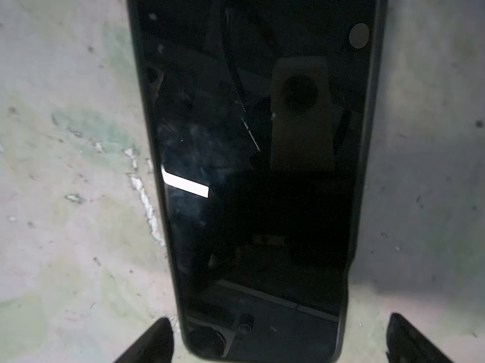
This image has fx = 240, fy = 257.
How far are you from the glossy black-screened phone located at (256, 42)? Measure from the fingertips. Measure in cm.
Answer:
Something like 9.7 centimeters.
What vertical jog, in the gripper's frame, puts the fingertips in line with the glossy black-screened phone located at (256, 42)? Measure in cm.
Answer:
The gripper should go 9.2 centimeters up.
